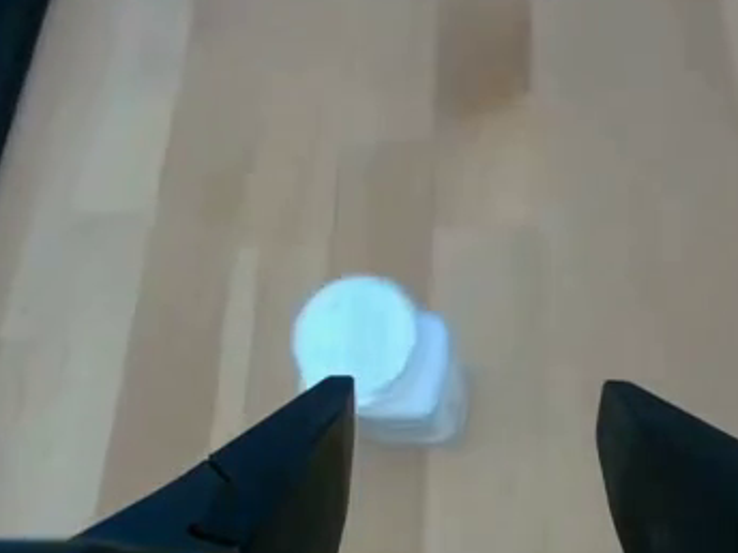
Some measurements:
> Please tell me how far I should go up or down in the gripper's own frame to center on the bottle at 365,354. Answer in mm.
Down by 35 mm
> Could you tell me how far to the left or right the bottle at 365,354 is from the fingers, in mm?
Left by 26 mm
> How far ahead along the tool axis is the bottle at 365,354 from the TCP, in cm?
Around 10 cm
